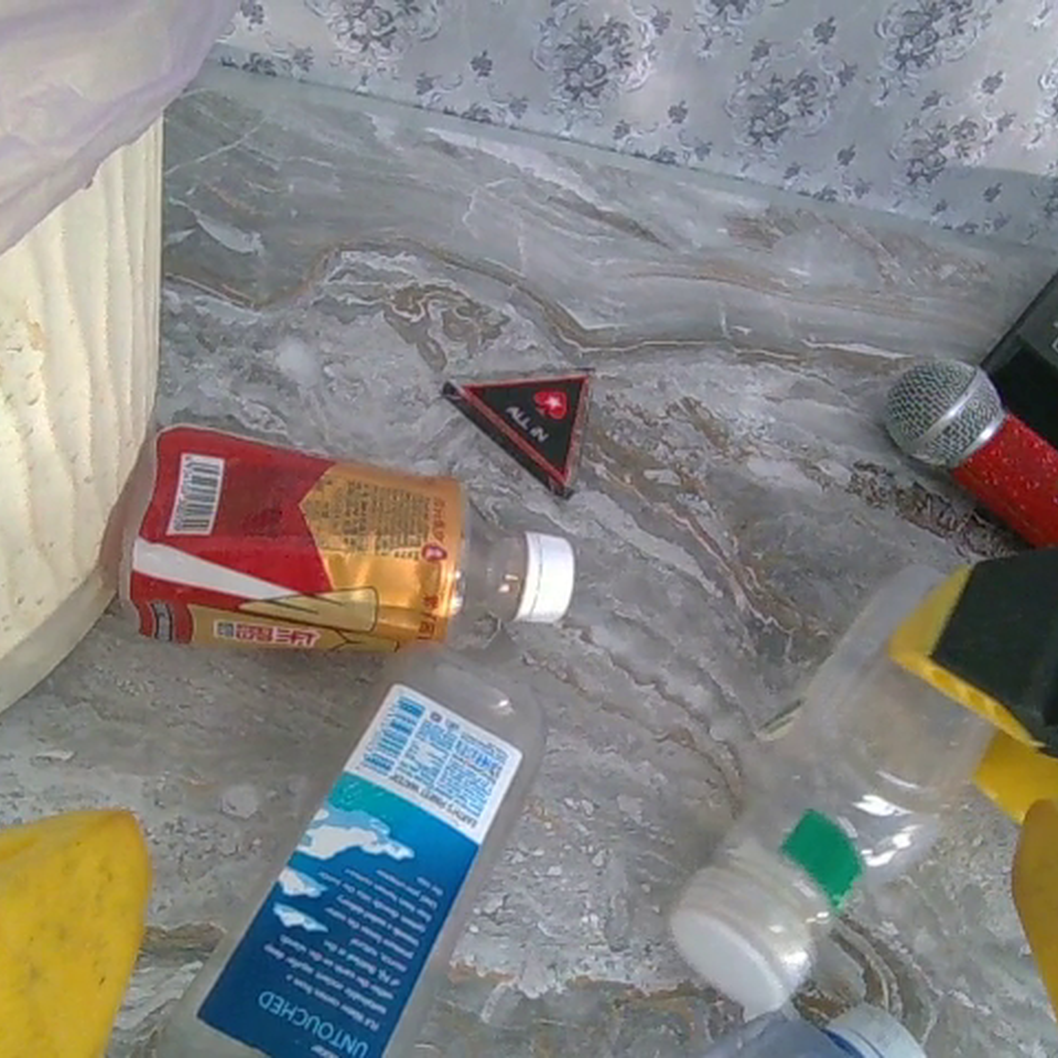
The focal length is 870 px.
(1) right or left: where does the small green label have to go to get to the red-and-black triangle?
A: left B: right
Solution: A
(2) In the picture, would the small green label be moved right or left to get to the red-label bottle at column 300, row 567?
A: right B: left
Solution: B
(3) Horizontal position check: is the blue-label bottle at column 373, row 869 right or left of the small green label in the image?
A: left B: right
Solution: A
(4) Moving the red-label bottle at column 300, row 567 so it sits at the red-and-black triangle: farther from the camera, or closer to the camera?
A: farther B: closer
Solution: A
(5) Does the red-and-black triangle need to move down or up in the image so that it reaches the small green label?
A: up B: down
Solution: B
(6) Would the small green label be too wide for fingers opened to 6 cm?
A: No B: Yes
Solution: A
(7) would the blue-label bottle at column 373, row 869 travel farther from the camera or closer to it on its way to the red-and-black triangle?
A: farther B: closer
Solution: A
